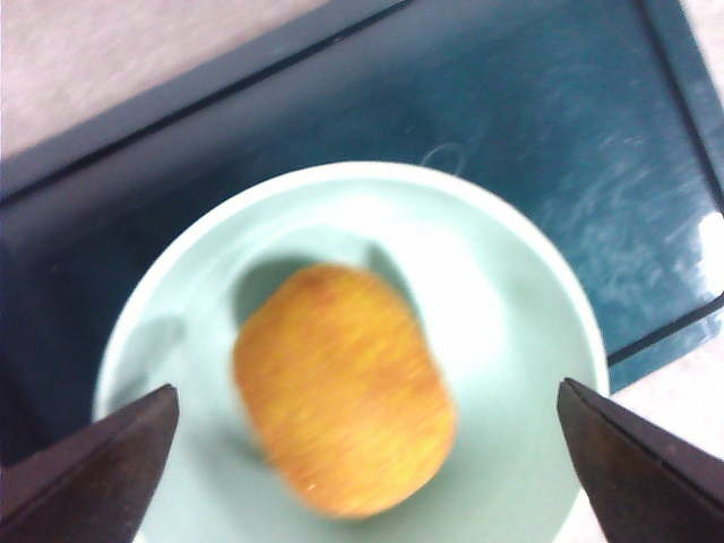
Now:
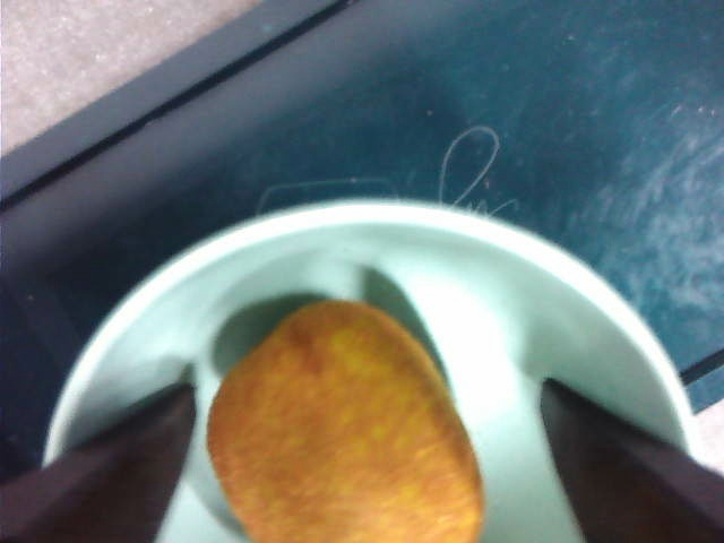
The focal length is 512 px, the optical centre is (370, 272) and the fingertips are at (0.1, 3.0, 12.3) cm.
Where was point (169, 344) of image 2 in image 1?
[191, 297]
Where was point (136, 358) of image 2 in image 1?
[164, 309]
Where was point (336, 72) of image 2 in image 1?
[331, 91]
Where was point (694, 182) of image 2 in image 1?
[620, 200]
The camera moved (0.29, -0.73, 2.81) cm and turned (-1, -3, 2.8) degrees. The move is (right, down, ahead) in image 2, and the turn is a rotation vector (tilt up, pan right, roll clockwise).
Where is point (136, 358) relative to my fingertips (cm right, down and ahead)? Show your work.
Same point in image 1: (164, 309)
Lens distortion: small
With the camera's turn undone = (164, 309) rotated by (1, 3, -2.8) degrees = (197, 309)
Disparity in x = 197 − 136 = 61 px
Pixels from centre = 197 − 370 = -173 px
Depth = (focal length × move right − pixels from centre × move ahead) ÷ disparity = (512 × 0.29 − (-173) × 2.81) ÷ 61 = (148.48 − (-486.13)) ÷ 61 = 634.61 ÷ 61 = 10.4 cm
Right of the camera = (x − centre x) × depth ÷ focal length = (136 − 370) × 10.4 ÷ 512 = -4.8 cm
Down from the camera = (y − centre y) × depth ÷ focal length = (358 − 272) × 10.4 ÷ 512 = 1.7 cm
Offset = (right, down, depth) − fingertips = (-4.8, 1.7, 10.4) − (0.1, 3.0, 12.3) = (-4.9, -1.3, -1.9) cm
Between the fingers? no
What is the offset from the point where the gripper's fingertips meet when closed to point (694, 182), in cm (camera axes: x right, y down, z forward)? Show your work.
Same point in image 1: (620, 200)
Lens distortion: small
With the camera's turn undone = (620, 200) rotated by (1, 3, -2.8) degrees = (651, 176)
Disparity in x = 651 − 694 = -43 px
Pixels from centre = 651 − 370 = 281 px
Depth = (focal length × move right − pixels from centre × move ahead) ÷ disparity = (512 × 0.29 − 281 × 2.81) ÷ (-43) = (148.48 − 789.61) ÷ (-43) = -641.13 ÷ (-43) = 14.9 cm
Right of the camera = (x − centre x) × depth ÷ focal length = (694 − 370) × 14.9 ÷ 512 = 9.4 cm
Down from the camera = (y − centre y) × depth ÷ focal length = (182 − 272) × 14.9 ÷ 512 = -2.6 cm
Offset = (right, down, depth) − fingertips = (9.4, -2.6, 14.9) − (0.1, 3.0, 12.3) = (9.3, -5.6, 2.6) cm
Between the fingers? no
